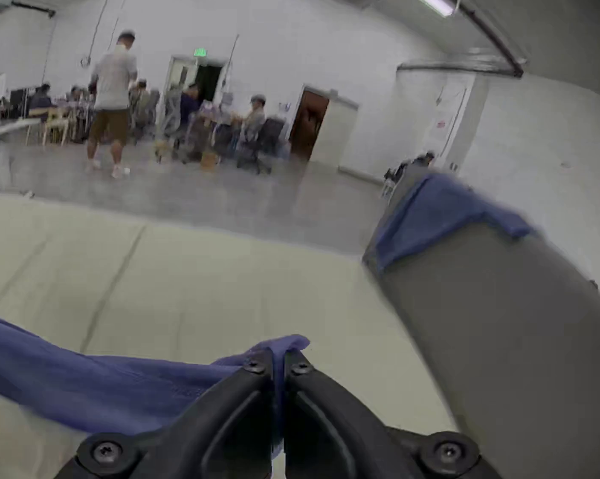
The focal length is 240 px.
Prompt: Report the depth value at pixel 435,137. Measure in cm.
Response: About 643 cm.

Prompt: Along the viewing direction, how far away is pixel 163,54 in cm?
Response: About 438 cm.

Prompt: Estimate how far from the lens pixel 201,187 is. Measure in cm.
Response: About 266 cm.

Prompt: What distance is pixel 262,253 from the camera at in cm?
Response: About 91 cm.

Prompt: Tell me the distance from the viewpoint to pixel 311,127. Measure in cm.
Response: About 634 cm.

